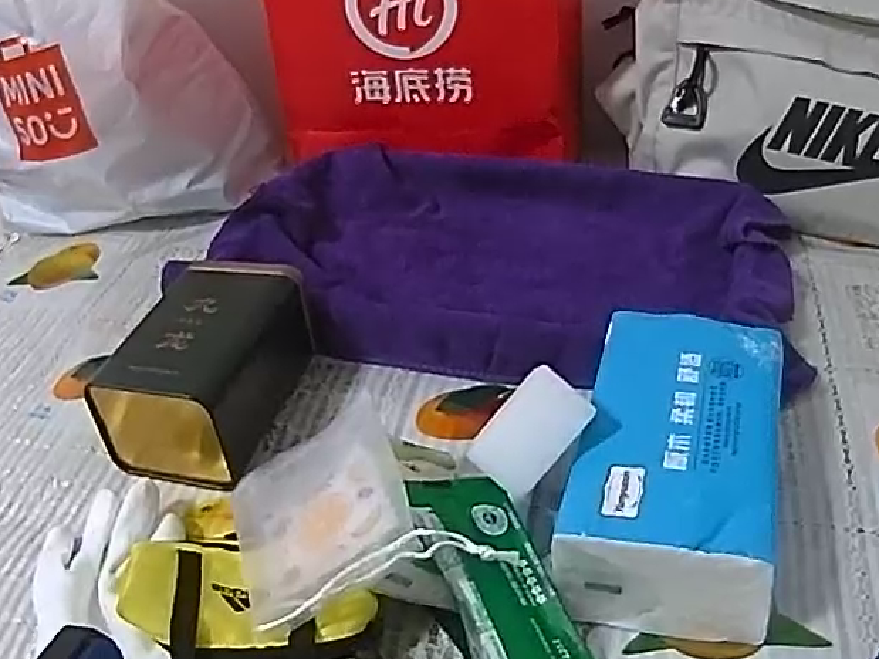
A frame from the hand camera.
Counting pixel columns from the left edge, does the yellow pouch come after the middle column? No
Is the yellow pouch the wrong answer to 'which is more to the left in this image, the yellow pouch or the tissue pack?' No
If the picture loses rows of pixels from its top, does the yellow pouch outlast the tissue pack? Yes
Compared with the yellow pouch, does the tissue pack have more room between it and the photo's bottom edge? Yes
